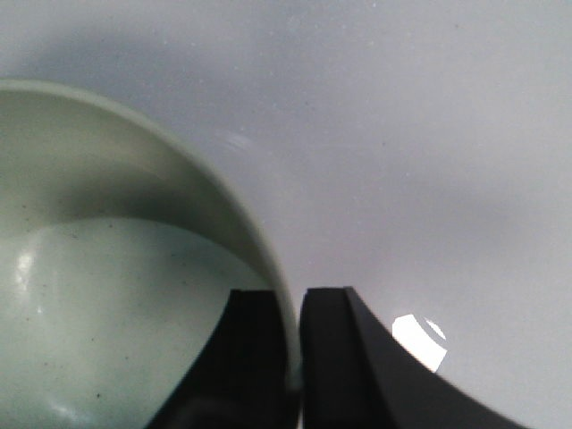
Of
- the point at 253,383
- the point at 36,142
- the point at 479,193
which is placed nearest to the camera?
the point at 253,383

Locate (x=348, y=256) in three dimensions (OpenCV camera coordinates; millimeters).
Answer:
(23, 19, 157)

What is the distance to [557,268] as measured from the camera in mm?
150

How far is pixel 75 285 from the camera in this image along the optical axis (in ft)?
0.500

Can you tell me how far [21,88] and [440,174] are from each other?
13.0 cm

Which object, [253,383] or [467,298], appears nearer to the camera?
[253,383]

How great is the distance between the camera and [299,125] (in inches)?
6.13

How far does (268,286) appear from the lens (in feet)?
0.525

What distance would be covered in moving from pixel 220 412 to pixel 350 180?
100 millimetres

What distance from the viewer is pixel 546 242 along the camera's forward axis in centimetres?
15.0

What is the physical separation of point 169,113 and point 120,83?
0.84 inches

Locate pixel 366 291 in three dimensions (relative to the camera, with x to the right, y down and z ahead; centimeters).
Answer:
(3.0, 3.1, 15.8)

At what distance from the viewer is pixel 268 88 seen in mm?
156

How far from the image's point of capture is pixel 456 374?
156mm

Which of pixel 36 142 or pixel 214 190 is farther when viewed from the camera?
pixel 214 190

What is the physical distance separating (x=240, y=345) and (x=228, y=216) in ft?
0.253

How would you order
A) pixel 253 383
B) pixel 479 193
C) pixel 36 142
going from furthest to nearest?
pixel 479 193 → pixel 36 142 → pixel 253 383

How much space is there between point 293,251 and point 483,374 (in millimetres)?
79

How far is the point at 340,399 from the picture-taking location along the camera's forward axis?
7.6 centimetres

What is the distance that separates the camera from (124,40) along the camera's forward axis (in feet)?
0.525

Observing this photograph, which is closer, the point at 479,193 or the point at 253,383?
the point at 253,383

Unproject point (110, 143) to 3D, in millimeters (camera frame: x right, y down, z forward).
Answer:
(-54, -19, 139)

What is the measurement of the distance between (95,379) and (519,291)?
147mm
